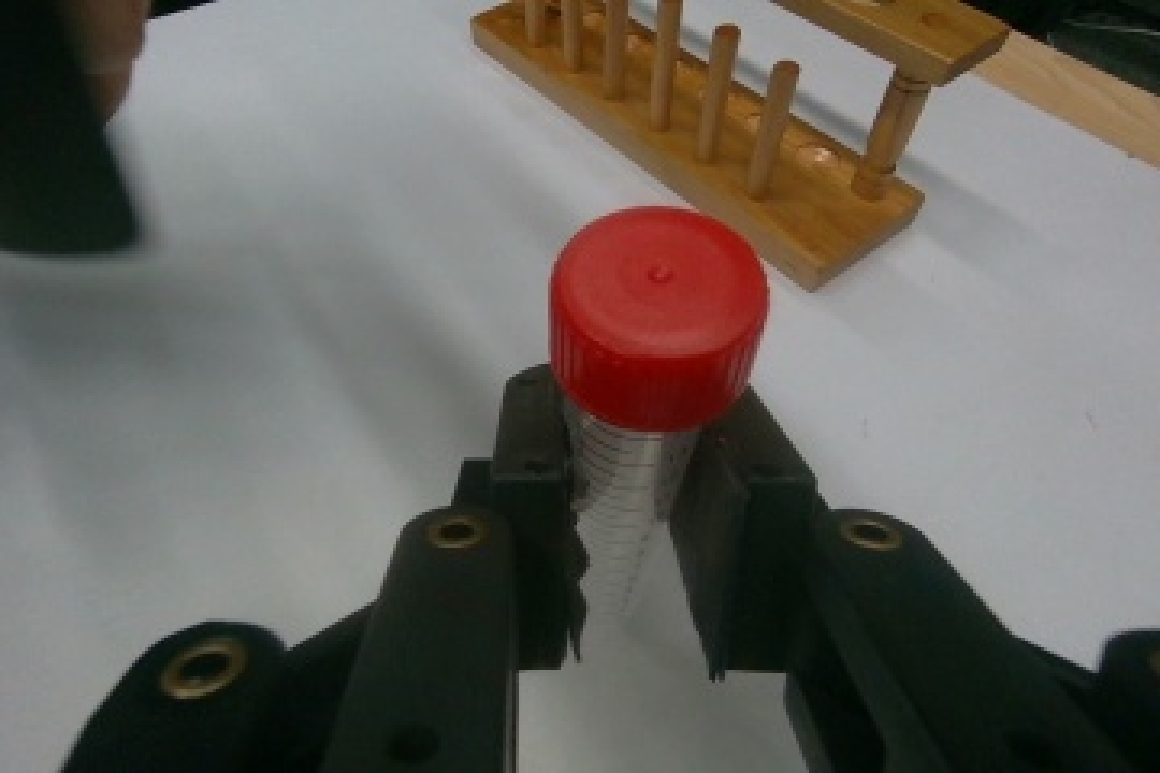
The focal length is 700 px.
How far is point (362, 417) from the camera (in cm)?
24.7
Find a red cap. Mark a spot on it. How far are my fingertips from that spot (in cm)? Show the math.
Where the fingertips would meet: pixel (608, 426), depth ~ 11.2 cm
Red cap: pixel (655, 285), depth ~ 5.6 cm
Forward = object depth - fingertip depth = 5.6 - 11.2 = -5.6 cm
Right of the fingertips ~ -0.1 cm
Down from the fingertips ~ -1.4 cm
Straight-line distance = sqrt(forward**2 + right**2 + down**2) = sqrt((-5.6)**2 + (-0.1)**2 + (-1.4)**2) = 5.8 cm
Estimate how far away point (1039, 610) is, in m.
0.205
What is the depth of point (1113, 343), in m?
0.262
